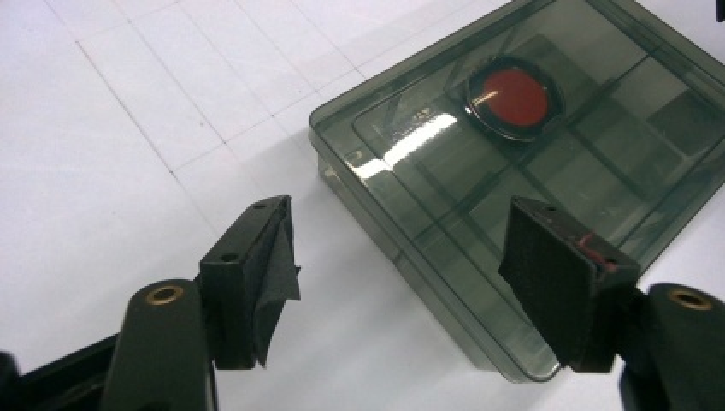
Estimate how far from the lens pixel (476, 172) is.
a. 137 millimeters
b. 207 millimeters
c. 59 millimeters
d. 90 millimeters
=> b. 207 millimeters
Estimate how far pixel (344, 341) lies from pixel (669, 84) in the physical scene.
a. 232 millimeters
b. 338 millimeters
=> a. 232 millimeters
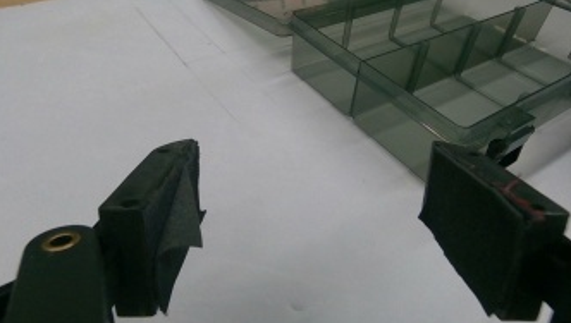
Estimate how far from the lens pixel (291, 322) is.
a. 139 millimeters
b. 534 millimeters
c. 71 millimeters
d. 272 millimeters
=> a. 139 millimeters
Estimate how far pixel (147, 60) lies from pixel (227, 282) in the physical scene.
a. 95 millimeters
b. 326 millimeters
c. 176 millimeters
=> c. 176 millimeters
